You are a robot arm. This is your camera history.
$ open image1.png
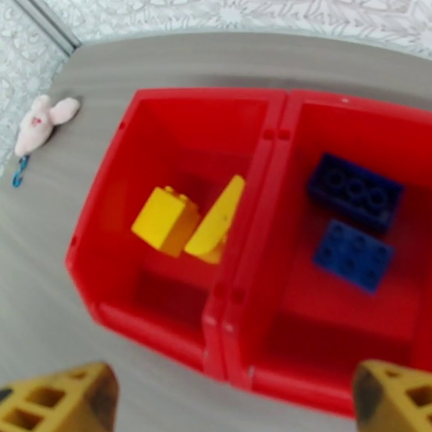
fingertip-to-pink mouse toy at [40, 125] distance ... 40 centimeters
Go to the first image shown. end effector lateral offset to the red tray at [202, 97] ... 3 centimeters to the left
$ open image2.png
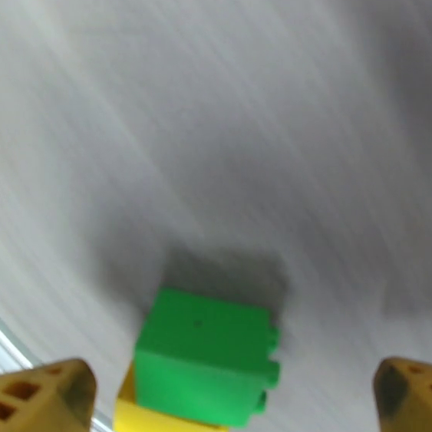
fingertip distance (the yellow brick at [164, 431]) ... 4 centimeters
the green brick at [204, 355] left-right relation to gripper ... Left
